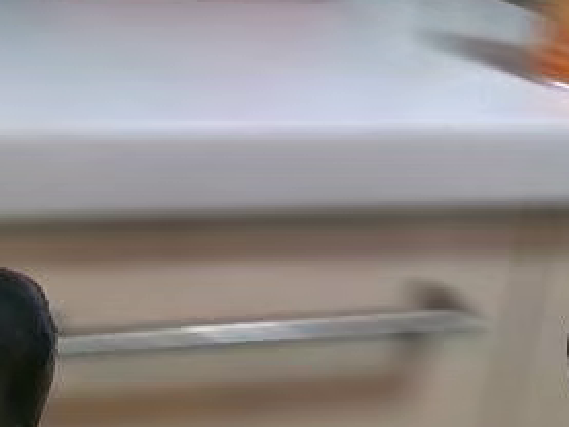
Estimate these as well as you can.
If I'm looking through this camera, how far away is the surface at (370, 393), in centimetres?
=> It's roughly 43.0 centimetres from the lens.
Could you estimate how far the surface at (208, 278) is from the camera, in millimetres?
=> I'd say 374 millimetres.
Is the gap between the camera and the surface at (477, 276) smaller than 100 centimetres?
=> yep
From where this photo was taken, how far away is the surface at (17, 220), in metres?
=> 0.339 metres from the camera.
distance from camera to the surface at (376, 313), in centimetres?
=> Estimated at 40.5 centimetres.
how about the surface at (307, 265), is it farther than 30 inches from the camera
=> nope
